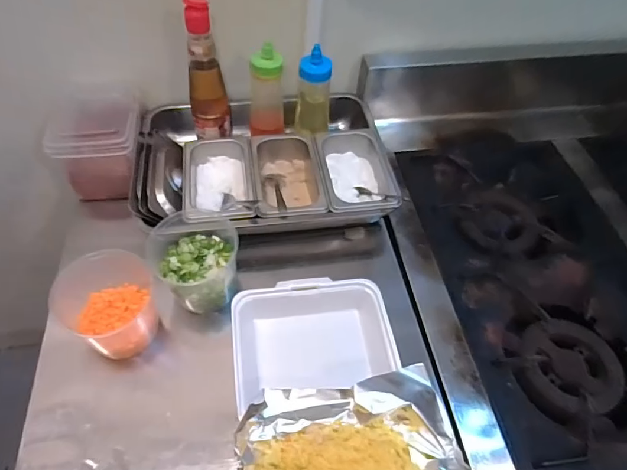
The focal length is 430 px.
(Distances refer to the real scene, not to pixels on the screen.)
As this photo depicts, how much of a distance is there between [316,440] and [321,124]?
495mm

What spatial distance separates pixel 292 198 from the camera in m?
0.716

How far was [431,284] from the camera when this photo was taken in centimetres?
64.2

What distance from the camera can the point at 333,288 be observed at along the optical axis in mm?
584

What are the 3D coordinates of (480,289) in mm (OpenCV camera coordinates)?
(244, 80, 656)

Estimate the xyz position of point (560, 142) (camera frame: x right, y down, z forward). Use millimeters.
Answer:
(459, -172, 845)

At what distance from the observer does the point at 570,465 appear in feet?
1.658

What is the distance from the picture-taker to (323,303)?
0.577m

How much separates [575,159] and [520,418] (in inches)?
20.62

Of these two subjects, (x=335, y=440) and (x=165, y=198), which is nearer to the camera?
(x=335, y=440)

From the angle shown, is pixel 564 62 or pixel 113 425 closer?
pixel 113 425

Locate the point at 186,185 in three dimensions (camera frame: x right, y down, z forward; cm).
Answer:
(-19.3, -7.4, 64.4)

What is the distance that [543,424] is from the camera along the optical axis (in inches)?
21.03

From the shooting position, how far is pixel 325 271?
0.653 m

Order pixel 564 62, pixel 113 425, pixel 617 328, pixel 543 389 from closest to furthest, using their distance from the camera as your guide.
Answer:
pixel 113 425 → pixel 543 389 → pixel 617 328 → pixel 564 62

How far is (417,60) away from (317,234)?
17.35 inches

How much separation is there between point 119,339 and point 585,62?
3.107 feet

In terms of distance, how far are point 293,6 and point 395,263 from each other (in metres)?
0.431

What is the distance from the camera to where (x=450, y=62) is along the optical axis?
2.910ft

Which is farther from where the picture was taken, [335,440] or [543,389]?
[543,389]

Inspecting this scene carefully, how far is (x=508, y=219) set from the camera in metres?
0.786

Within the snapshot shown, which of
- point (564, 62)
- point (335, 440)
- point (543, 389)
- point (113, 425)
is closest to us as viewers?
point (335, 440)

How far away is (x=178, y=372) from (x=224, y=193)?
0.289 m
